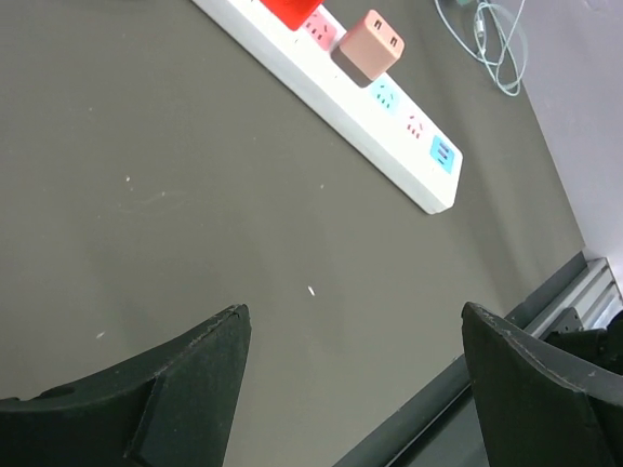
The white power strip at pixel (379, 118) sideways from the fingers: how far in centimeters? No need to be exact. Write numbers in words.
two centimetres to the right
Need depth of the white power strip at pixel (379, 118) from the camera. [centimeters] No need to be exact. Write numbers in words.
thirty-seven centimetres
